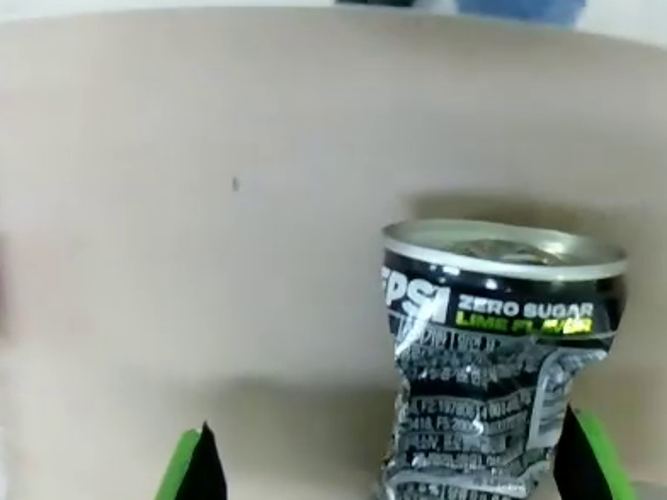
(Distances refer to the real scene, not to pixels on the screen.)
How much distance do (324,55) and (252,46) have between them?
1.9cm

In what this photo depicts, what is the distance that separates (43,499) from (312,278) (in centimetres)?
13.4

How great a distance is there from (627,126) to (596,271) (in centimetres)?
5.0

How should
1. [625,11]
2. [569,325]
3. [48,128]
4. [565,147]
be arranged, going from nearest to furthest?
[569,325] → [565,147] → [48,128] → [625,11]

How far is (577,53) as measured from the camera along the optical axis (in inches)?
5.39

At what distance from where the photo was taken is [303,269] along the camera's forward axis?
16.0 centimetres

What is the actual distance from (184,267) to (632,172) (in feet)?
0.390

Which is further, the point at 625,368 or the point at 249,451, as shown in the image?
the point at 249,451

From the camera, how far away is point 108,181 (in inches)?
6.62

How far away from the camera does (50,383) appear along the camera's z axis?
0.605 feet

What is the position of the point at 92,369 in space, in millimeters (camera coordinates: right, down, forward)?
(-75, 36, 179)

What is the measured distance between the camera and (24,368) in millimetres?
186

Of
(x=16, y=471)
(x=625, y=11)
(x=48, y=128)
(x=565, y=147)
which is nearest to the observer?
(x=565, y=147)

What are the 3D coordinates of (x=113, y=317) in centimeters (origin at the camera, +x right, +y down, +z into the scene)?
(-6.5, 1.9, 17.5)

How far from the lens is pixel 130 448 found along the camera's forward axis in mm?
182

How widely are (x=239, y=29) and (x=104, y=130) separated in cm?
4.7

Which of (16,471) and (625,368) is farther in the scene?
(16,471)

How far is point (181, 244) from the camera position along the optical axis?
166 millimetres

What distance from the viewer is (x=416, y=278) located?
0.114 metres

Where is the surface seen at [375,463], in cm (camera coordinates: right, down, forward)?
(1.1, 5.9, 16.5)

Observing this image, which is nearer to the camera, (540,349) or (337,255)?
(540,349)

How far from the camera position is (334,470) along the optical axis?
0.549 feet

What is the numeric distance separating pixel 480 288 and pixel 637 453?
8.3 cm
